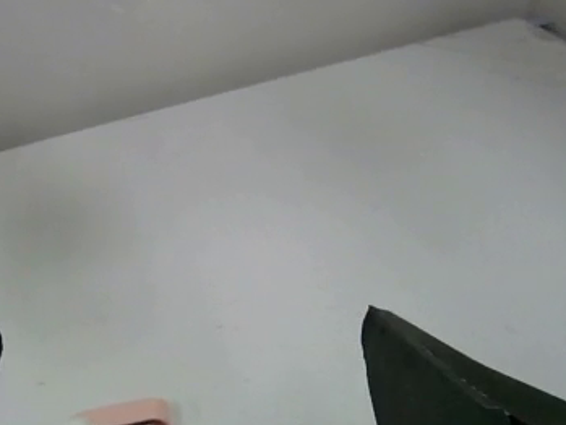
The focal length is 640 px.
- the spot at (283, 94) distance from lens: 0.689 m
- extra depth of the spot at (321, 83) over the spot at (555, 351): 0.288 m
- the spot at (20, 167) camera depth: 0.621 m
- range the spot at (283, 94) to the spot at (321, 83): 0.045 m
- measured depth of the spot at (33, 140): 0.697 m
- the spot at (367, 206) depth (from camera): 0.534 m
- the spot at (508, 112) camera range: 0.627 m
